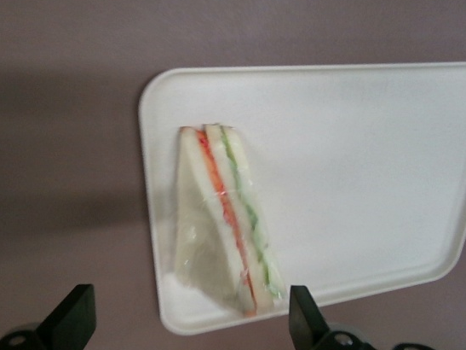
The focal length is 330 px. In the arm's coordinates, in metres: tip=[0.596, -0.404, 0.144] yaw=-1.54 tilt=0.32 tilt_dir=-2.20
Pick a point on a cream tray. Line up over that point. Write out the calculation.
Cream tray: pixel (370, 170)
Where the gripper would land: (164, 190)
Offset right in the image ≈ 0.212 m
Offset up in the image ≈ -0.004 m
Image right, in the arm's axes = (cos(yaw), sin(yaw)) = (cos(-1.54), sin(-1.54)) = (0.031, -1.000)
Image up, in the arm's axes = (-sin(yaw), cos(yaw)) = (1.000, 0.031)
Move = offset right × image right + offset up × image up = 0.212 × (0.031, -1.000) + (-0.004) × (1.000, 0.031) = (0.003, -0.212) m
Target = tip + move = (0.596, -0.404) + (0.003, -0.212) = (0.599, -0.616) m
Distance to move = √(0.003² + (-0.212)²) = 0.212 m
Lined up before the move (within 0.02 m)? 0.212 ≥ 0.02, so no
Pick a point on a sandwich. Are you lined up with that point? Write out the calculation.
Sandwich: pixel (226, 217)
Where the gripper would land: (164, 190)
Offset right in the image ≈ 0.042 m
Offset up in the image ≈ -0.009 m
Image right, in the arm's axes = (cos(yaw), sin(yaw)) = (cos(-1.54), sin(-1.54)) = (0.031, -1.000)
Image up, in the arm's axes = (-sin(yaw), cos(yaw)) = (1.000, 0.031)
Move = offset right × image right + offset up × image up = 0.042 × (0.031, -1.000) + (-0.009) × (1.000, 0.031) = (-0.008, -0.042) m
Target = tip + move = (0.596, -0.404) + (-0.008, -0.042) = (0.588, -0.446) m
Distance to move = √((-0.008)² + (-0.042)²) = 0.043 m
Lined up (within 0.02 m)? 0.043 ≥ 0.02, so no
